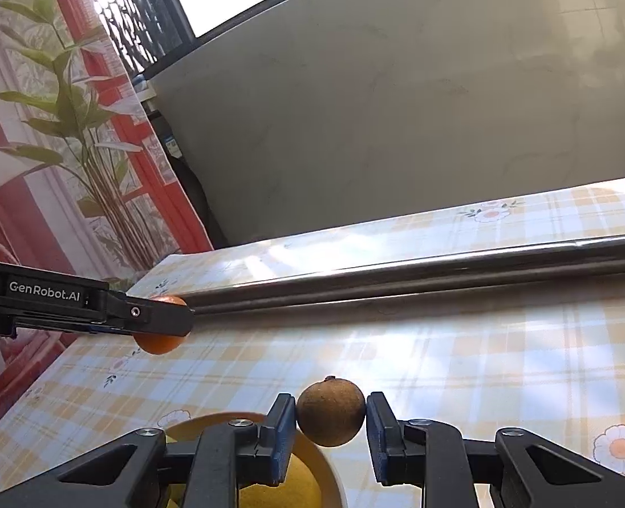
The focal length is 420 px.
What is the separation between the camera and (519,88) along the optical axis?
135.0 centimetres

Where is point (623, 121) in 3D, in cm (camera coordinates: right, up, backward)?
(113.1, 53.1, -121.6)

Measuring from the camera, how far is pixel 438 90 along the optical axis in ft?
4.865

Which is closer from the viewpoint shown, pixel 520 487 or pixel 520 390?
pixel 520 487

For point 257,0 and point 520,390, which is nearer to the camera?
point 520,390

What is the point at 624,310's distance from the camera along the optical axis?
9.80 inches

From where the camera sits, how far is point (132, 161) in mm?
1174

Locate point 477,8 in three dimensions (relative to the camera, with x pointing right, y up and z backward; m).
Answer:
(0.568, 0.900, -1.265)

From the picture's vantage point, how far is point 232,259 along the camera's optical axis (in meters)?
0.680

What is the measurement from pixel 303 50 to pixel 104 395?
1.543 m

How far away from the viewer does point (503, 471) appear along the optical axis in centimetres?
7.5

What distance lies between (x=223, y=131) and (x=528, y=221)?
1.722 meters

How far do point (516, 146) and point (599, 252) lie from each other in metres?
1.356

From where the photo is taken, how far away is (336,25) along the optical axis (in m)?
1.503

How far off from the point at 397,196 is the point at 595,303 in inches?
60.05

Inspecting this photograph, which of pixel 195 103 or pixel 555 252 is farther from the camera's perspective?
pixel 195 103

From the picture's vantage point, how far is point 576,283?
30.0 cm

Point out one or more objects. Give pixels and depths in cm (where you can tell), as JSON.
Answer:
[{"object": "yellow fruit", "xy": [282, 494]}, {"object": "small round brown fruit", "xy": [331, 412], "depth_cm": 12.0}]
